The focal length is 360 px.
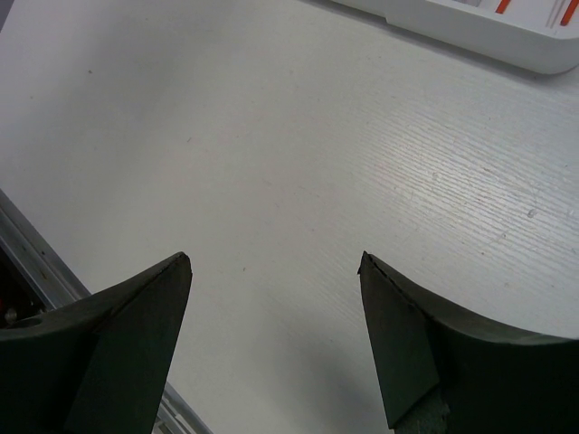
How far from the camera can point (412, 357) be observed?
8.7 cm

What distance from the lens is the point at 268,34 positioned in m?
0.330

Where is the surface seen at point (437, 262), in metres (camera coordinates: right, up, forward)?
(0.103, -0.028, 0.247)

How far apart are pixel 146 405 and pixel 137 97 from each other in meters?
0.375

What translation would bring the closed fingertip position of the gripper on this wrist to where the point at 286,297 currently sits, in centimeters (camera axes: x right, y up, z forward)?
(0.3, -4.5, 14.3)

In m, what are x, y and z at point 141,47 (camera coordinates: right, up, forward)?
(-0.170, 0.201, 0.403)

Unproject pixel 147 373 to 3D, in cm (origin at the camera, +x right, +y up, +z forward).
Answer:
(-4.2, -4.5, 10.5)

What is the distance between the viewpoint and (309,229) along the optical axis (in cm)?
29.0

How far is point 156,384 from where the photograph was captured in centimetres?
11.1

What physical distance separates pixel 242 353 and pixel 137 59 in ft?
1.130

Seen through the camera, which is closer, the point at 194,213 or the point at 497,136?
the point at 497,136

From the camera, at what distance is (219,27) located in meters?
0.357

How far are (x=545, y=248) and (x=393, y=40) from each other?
0.619 feet

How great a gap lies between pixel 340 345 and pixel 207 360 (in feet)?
0.413

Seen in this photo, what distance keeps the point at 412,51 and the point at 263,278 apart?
217 mm

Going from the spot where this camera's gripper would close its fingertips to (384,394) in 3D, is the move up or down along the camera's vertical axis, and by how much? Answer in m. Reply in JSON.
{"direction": "down", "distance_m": 0.039}

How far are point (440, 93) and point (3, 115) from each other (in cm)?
59.5

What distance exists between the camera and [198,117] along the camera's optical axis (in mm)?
354

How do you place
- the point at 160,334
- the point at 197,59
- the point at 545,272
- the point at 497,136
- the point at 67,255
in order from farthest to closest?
1. the point at 67,255
2. the point at 197,59
3. the point at 497,136
4. the point at 545,272
5. the point at 160,334

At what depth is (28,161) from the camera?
0.474 meters

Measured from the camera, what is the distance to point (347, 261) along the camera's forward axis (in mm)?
274

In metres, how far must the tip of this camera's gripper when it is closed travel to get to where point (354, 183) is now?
0.149

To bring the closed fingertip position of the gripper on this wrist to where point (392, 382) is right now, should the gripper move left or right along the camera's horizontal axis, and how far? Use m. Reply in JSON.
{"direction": "right", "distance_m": 0.037}

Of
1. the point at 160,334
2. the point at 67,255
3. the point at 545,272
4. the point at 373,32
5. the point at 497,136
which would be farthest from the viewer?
the point at 67,255

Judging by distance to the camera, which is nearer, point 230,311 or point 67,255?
point 230,311

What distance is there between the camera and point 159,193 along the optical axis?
36.4 centimetres

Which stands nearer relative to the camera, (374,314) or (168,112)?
(374,314)
